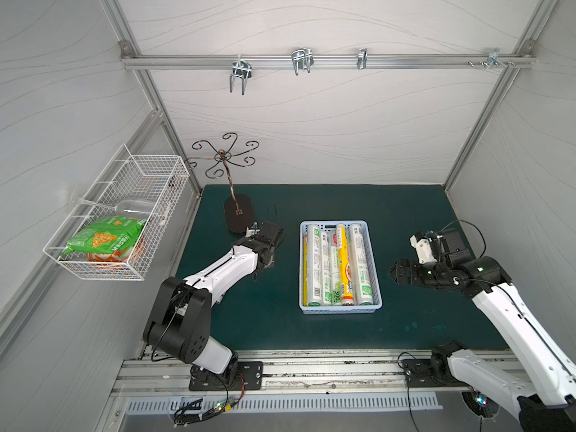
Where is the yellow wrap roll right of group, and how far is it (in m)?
(305, 237), 1.019 m
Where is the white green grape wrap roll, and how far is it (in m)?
(326, 238), 1.008 m
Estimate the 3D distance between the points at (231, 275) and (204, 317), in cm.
10.9
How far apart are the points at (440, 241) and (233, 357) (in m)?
0.57
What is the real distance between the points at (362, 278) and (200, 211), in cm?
74.6
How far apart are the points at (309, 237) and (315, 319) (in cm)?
27.9
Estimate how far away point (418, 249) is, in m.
0.70
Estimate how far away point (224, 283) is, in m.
0.52
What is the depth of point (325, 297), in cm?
85.0
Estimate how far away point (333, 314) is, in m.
0.85
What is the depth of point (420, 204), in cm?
116.9
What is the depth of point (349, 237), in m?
0.99
